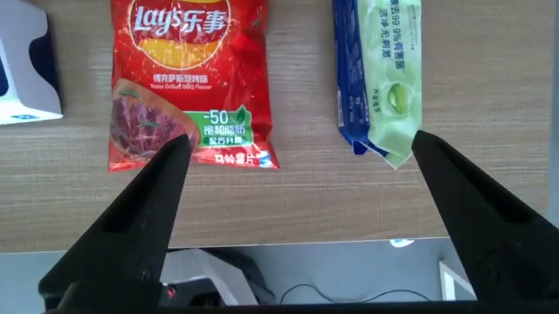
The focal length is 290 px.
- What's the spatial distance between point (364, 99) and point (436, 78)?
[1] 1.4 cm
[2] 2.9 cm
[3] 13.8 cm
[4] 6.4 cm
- 3
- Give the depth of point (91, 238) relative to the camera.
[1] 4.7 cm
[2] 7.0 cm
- 2
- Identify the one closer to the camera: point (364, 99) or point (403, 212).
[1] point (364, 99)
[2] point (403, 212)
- 1
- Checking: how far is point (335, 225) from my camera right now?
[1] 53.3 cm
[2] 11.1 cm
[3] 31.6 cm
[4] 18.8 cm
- 3
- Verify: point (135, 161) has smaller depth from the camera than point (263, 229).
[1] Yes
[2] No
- 1
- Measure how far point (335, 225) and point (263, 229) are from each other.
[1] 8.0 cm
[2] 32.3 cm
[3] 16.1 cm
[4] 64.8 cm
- 1
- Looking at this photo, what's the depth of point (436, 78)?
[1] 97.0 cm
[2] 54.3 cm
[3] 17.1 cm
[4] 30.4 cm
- 4
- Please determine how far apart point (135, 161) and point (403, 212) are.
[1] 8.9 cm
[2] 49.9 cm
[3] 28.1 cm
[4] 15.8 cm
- 3
